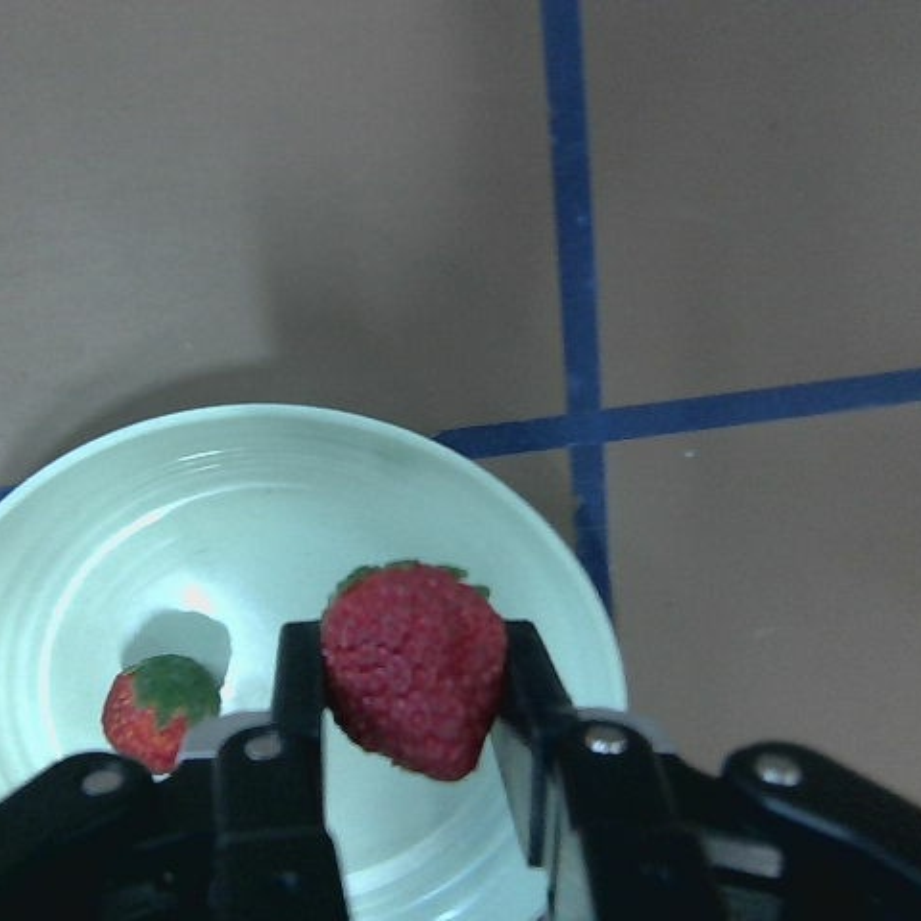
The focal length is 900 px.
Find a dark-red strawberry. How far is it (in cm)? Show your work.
Position in the image: (415, 637)
Opposite edges: (393, 761), (428, 565)
Apparent size = sqrt((428 - 393)**2 + (761 - 565)**2) = 199 px
Real size ~ 3.3 cm
Depth = focal length * real size / apparent size = 900 * 3.3 / 199 = 14.9 cm
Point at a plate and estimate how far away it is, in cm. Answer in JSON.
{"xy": [198, 528], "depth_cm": 24.8}
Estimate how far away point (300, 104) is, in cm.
22.3
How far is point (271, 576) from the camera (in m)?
0.255
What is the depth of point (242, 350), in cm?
24.0
